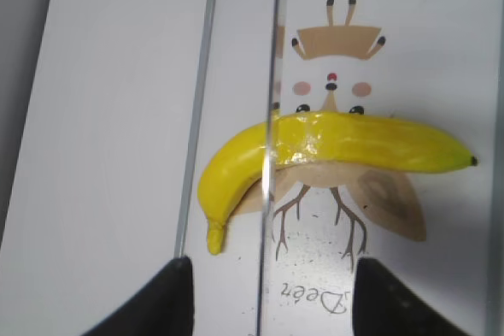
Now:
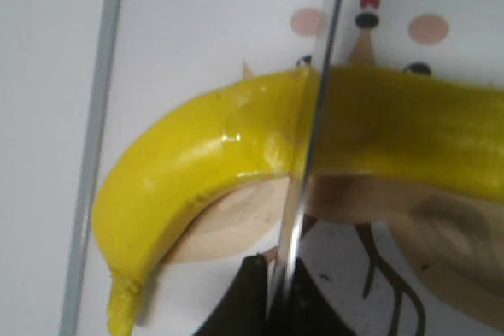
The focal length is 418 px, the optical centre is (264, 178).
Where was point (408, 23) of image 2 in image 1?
[352, 87]
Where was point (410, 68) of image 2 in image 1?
[353, 108]
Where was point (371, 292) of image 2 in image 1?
[339, 222]
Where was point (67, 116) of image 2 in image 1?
[178, 144]
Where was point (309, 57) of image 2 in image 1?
[303, 105]
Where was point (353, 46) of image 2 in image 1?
[325, 98]
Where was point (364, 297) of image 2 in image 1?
[335, 225]
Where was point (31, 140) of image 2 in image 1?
[159, 158]
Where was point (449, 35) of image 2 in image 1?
[372, 92]
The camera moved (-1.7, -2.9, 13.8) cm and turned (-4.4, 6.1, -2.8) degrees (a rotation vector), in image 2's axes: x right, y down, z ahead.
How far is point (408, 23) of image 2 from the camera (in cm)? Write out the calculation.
Match in image 1: (352, 87)
Lens distortion: small
Corrected for the turn = (352, 87) rotated by (4.4, -6.1, 2.8) degrees = (313, 58)
Parallax in x = 313 - 408 = -95 px
Pixels from centre = 313 - 264 = 49 px
Depth = (focal length × move right - pixels from centre × move ahead) / parallax = (418 × (-1.7) - 49 × 13.8) / (-95) = (-710.6 - 676.2) / (-95) = -1386.8 / (-95) = 14.6 cm
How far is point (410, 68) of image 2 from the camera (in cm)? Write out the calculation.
Match in image 1: (353, 108)
Lens distortion: small
Corrected for the turn = (353, 108) rotated by (4.4, -6.1, 2.8) degrees = (312, 79)
Parallax in x = 312 - 410 = -98 px
Pixels from centre = 312 - 264 = 48 px
Depth = (focal length × move right - pixels from centre × move ahead) / parallax = (418 × (-1.7) - 48 × 13.8) / (-98) = (-710.6 - 662.4) / (-98) = -1373 / (-98) = 14.0 cm
